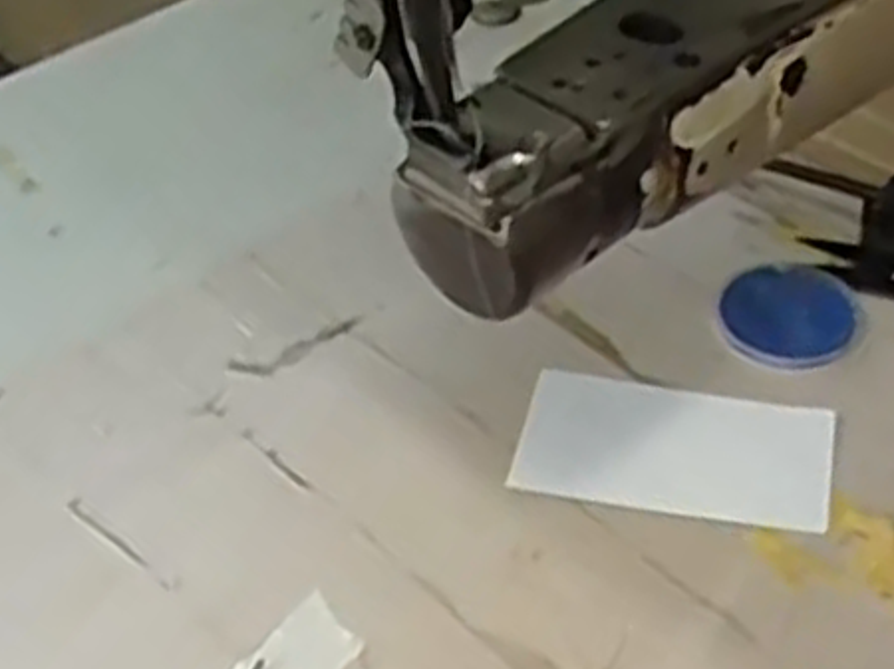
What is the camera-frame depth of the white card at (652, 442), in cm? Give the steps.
Opposite edges: (521, 429), (833, 475)
Real size across the line of sight ≈ 10.2 cm
Size in pixels = √((833 - 521)² + (475 - 429)²) = 315 px
Focal length ≈ 1350 px
Distance = focal length × real size / size in pixels = 1350 × 10.2 / 315 = 43.7 cm
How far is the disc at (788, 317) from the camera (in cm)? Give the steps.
Opposite edges: (718, 317), (860, 318)
Real size across the line of sight ≈ 5.0 cm
Size in pixels = √((860 - 718)² + (318 - 317)²) = 142 px
Distance = focal length × real size / size in pixels = 1350 × 5.0 / 142 = 47.5 cm
